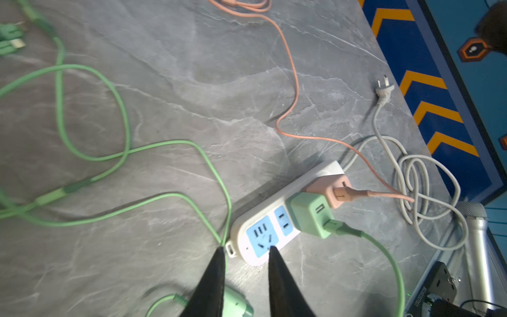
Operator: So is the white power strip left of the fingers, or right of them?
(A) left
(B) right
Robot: (B) right
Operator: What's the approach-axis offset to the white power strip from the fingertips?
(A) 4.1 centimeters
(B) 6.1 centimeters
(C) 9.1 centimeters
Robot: (C) 9.1 centimeters
